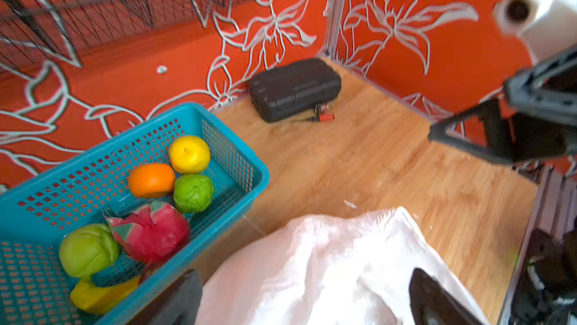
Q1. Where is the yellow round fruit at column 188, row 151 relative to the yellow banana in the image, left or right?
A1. Right

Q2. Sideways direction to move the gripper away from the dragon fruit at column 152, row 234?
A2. Right

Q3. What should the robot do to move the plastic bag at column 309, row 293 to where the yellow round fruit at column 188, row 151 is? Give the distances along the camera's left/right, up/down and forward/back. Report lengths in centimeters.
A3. Left: 23.2 centimeters; up: 14.3 centimeters; forward: 19.6 centimeters

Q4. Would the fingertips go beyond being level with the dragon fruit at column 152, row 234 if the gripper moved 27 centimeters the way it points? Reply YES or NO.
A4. YES

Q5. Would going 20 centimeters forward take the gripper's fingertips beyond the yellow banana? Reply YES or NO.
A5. YES

